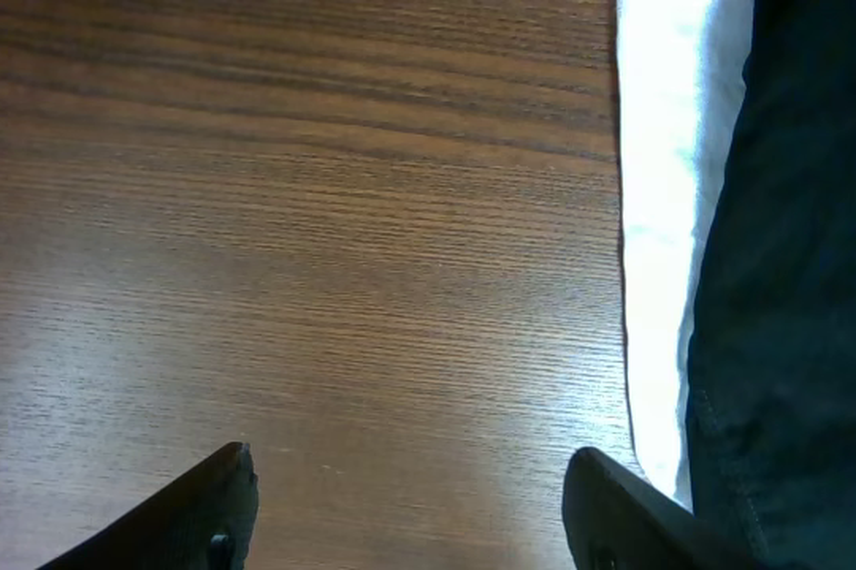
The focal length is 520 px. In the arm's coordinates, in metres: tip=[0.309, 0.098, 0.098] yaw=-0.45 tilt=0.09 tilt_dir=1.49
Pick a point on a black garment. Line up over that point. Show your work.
Black garment: pixel (806, 339)
Spot straight below the gripper: (420, 279)
Gap right in the picture ≈ 0.138 m
Gap up in the picture ≈ -0.014 m
Picture right, in the arm's axes = (cos(yaw), sin(yaw)) = (cos(-0.45), sin(-0.45)) = (0.900, -0.435)
Picture up, in the arm's axes = (-sin(yaw), cos(yaw)) = (0.435, 0.900)
Move = gap right × picture right + gap up × picture up = 0.138 × (0.900, -0.435) + (-0.014) × (0.435, 0.900) = (0.118, -0.073) m
Target = tip + move = (0.309, 0.098) + (0.118, -0.073) = (0.427, 0.025) m
Distance to move = √(0.118² + (-0.073)²) = 0.139 m
Lined up before moving (within 0.02 m)? 0.139 ≥ 0.02, so no
